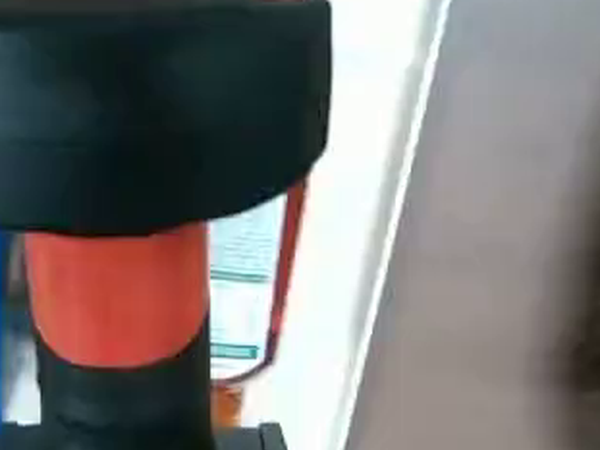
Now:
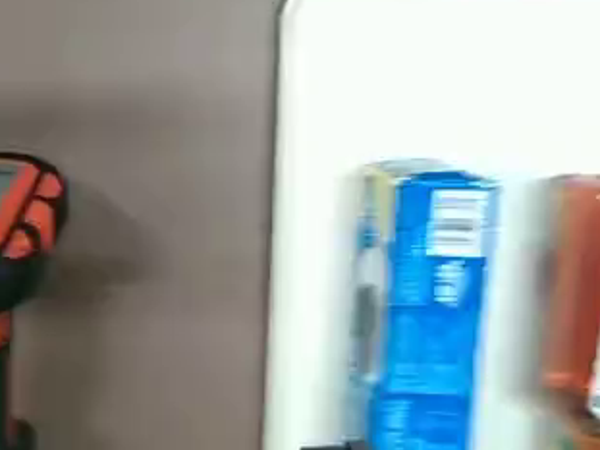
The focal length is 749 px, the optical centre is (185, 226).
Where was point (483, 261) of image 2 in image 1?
out of view
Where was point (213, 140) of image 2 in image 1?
out of view
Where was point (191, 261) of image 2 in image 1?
out of view
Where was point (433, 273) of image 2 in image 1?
out of view
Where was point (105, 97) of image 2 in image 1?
out of view
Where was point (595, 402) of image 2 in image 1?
hidden
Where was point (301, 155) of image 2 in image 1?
out of view
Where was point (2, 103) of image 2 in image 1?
out of view
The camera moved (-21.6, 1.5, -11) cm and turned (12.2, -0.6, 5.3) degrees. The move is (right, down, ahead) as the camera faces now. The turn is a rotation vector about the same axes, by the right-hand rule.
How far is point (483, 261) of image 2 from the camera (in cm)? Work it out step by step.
Match in image 1: out of view, so can't triangulate
Depth ≈ 37.9 cm
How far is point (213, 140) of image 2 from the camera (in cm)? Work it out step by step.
Match in image 1: out of view, so can't triangulate
Depth ≈ 42.8 cm
